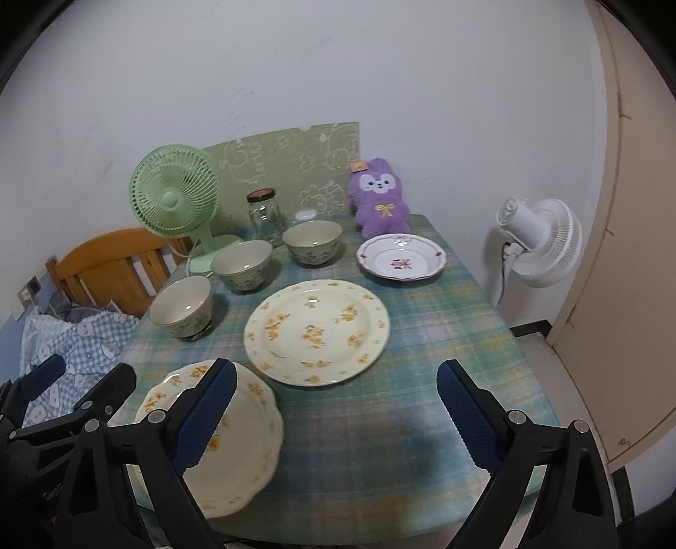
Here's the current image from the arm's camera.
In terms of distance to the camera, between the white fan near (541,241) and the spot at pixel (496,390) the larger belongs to the white fan near (541,241).
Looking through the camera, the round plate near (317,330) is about 394 millimetres away.
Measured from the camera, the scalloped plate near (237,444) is 252 millimetres away.
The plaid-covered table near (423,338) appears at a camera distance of 366 millimetres.
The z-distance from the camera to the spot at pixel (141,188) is 405 millimetres.
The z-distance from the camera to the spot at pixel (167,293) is 410 millimetres.
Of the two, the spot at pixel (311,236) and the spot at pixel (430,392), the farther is the spot at pixel (311,236).
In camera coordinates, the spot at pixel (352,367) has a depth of 303 millimetres.
